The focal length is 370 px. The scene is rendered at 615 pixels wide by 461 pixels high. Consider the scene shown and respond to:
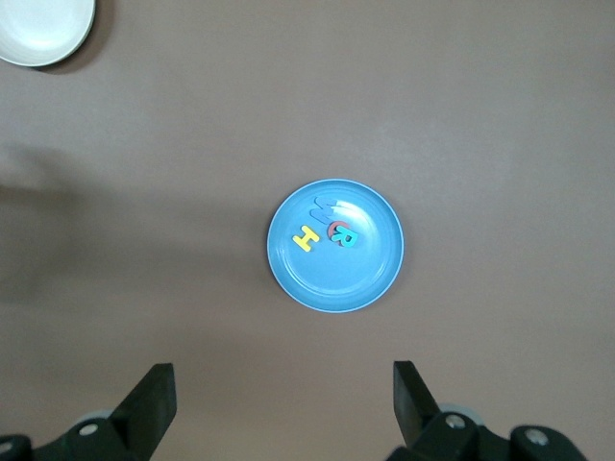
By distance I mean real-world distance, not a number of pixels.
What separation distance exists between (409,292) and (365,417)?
0.713 ft

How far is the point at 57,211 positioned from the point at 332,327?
47.3cm

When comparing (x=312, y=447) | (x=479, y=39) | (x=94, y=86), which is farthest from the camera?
(x=312, y=447)

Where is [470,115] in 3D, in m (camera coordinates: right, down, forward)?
(0.230, -0.166, 0.529)

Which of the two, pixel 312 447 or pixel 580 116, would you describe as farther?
pixel 312 447

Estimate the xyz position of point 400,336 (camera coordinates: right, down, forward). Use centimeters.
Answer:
(14.0, 16.2, 57.4)

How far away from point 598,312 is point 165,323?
664 mm

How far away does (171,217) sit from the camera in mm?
575

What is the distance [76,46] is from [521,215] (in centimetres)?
68.8

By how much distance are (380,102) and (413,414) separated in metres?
0.488

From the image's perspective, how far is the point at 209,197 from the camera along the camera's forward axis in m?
0.568

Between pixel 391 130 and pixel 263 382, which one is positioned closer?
pixel 391 130

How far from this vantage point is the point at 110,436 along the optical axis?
0.100 meters

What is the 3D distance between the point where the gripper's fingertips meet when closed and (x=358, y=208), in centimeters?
40.4

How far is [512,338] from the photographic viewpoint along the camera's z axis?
1.845 feet

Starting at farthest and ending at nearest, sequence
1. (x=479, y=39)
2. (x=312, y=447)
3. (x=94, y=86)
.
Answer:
1. (x=312, y=447)
2. (x=94, y=86)
3. (x=479, y=39)

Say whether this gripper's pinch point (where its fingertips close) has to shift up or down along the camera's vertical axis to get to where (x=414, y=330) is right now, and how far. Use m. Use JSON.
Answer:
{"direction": "down", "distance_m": 0.093}

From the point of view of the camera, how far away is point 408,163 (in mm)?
542

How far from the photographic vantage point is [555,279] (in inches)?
21.54

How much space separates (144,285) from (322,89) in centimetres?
41.0

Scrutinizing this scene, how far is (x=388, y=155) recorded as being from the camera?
1.780ft

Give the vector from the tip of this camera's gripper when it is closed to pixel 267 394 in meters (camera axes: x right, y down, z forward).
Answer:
(-0.057, 0.204, 0.437)

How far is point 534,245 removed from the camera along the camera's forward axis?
54.3cm

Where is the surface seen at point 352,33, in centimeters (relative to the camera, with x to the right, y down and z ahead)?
(6.1, -28.4, 52.6)

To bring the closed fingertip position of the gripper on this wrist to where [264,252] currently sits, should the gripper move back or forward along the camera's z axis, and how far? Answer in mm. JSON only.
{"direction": "forward", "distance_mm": 408}

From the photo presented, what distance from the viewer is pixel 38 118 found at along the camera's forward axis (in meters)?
0.570

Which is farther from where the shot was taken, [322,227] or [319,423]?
[319,423]
